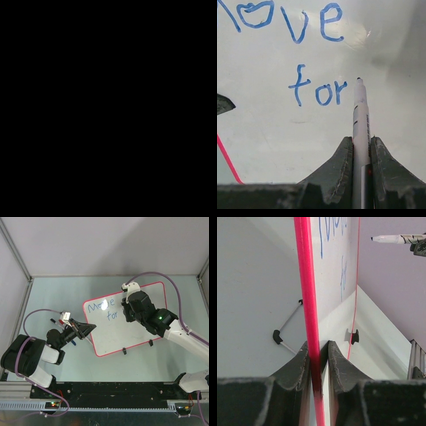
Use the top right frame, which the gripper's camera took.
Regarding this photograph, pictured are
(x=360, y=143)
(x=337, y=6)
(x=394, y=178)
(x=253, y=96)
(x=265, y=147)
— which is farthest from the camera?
(x=265, y=147)

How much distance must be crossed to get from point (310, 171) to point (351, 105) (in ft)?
0.421

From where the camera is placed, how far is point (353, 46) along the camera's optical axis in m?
0.198

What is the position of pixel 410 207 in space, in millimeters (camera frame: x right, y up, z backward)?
(14, -17, -37)

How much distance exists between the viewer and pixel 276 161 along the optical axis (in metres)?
0.321

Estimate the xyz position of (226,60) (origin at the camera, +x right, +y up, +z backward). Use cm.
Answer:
(-8.4, 3.9, -23.8)

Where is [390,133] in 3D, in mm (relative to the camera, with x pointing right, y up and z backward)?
(73, -31, -247)

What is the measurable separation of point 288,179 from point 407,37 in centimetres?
24.7

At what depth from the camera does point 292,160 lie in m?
0.312

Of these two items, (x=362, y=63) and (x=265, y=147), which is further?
(x=265, y=147)

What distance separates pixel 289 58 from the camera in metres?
0.219

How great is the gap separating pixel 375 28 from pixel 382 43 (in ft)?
0.046

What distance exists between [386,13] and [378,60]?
0.039 meters

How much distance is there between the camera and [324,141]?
27.7cm

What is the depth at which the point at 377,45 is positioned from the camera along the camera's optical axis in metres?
0.192

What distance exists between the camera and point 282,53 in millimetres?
218

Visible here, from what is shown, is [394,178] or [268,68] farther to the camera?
[268,68]

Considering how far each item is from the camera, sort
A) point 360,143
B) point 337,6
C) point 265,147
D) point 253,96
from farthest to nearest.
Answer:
point 265,147 > point 253,96 > point 337,6 > point 360,143

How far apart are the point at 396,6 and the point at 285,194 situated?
0.169 meters

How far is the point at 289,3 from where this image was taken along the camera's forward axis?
190mm

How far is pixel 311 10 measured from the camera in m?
0.188

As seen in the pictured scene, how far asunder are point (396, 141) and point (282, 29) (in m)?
0.155

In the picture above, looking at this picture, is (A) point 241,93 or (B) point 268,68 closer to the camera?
(B) point 268,68
